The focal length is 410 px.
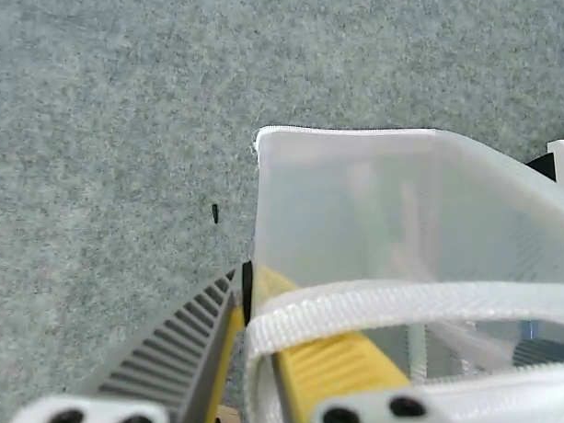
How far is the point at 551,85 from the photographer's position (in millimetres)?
328

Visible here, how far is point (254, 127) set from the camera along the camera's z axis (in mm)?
278

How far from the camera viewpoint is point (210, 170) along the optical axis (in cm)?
27.0

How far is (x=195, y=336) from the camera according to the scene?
0.08m

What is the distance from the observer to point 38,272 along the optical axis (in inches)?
9.67

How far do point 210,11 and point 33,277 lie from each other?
20.1 centimetres

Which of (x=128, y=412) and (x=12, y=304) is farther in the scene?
(x=12, y=304)

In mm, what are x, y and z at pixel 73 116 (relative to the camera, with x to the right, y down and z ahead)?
(-128, -58, 255)

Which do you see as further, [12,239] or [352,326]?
[12,239]

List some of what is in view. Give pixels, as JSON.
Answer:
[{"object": "translucent white pouch", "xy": [373, 214]}]

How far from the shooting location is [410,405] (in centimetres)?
5.9

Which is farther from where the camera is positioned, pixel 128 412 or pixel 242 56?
pixel 242 56

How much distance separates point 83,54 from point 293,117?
0.14 m

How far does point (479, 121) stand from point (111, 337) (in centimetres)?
29.5

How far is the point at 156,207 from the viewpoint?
26.2 centimetres

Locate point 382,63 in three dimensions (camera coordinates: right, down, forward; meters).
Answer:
(0.072, -0.106, 0.300)

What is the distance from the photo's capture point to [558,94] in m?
0.33

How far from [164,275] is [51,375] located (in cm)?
8.5
